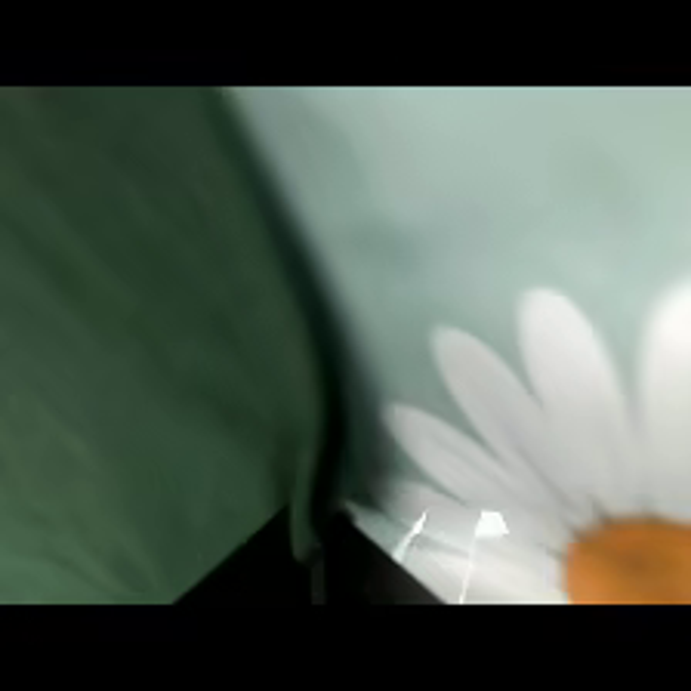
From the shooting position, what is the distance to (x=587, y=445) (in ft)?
0.396

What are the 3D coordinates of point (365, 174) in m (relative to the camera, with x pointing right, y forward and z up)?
(0.011, 0.119, 0.036)

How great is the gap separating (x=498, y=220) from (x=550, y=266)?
0.011m

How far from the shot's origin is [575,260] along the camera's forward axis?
4.19 inches

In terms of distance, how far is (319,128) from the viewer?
0.394 feet

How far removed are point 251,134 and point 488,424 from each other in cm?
6.9

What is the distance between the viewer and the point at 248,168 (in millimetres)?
134

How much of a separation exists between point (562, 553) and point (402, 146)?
0.272 feet

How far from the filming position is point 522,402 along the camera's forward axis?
0.406 feet

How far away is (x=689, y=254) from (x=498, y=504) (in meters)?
0.061

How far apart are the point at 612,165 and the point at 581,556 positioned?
0.074 meters

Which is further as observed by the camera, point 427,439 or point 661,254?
point 427,439

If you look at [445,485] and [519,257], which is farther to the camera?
[445,485]

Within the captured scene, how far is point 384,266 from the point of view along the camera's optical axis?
12.7 cm

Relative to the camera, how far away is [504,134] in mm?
103

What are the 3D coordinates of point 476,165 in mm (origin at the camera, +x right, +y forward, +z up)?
(27, 108, 33)

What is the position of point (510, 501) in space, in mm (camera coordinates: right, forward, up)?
(41, 138, -23)

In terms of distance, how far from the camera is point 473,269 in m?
0.117

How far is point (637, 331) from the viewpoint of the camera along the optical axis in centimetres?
10.7

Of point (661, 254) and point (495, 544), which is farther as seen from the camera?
point (495, 544)
